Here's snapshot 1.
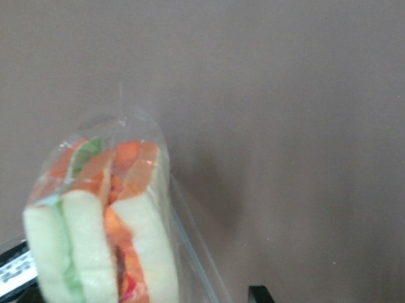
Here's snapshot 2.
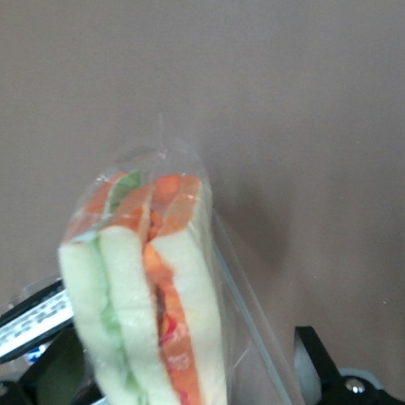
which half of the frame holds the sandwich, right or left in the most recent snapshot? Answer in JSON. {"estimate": "left"}
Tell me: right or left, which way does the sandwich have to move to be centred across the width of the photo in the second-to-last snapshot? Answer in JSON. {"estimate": "right"}
